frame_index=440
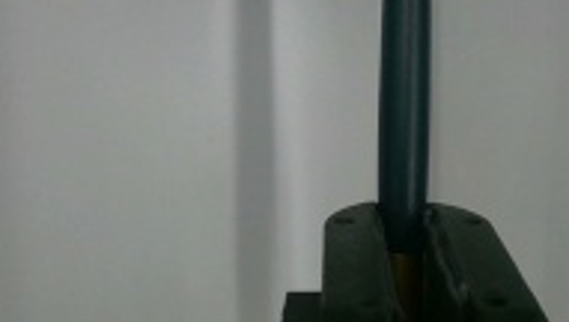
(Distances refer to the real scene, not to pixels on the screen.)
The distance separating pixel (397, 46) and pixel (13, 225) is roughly 10 centimeters.
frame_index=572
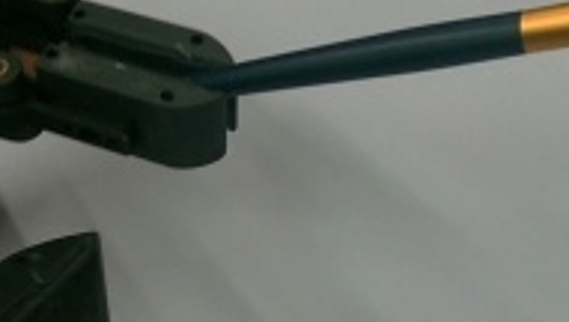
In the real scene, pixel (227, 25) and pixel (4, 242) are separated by 13 centimeters, point to point.
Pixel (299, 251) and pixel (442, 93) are 7 centimeters apart.
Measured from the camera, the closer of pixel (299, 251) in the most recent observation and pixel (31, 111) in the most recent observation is pixel (31, 111) in the most recent observation.
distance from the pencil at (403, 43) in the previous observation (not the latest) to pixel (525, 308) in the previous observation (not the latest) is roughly 4 centimeters
